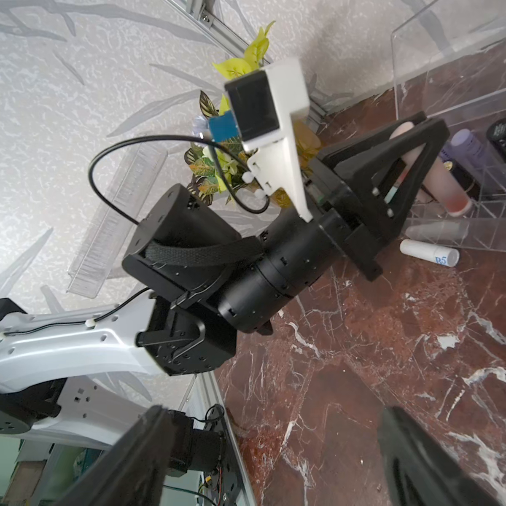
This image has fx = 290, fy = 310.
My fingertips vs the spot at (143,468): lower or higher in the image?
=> higher
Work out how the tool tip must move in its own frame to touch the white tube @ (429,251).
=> right: 17.8 cm, down: 5.5 cm, forward: 23.2 cm
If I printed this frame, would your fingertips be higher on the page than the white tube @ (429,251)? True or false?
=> false
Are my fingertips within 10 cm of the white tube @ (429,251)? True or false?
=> false
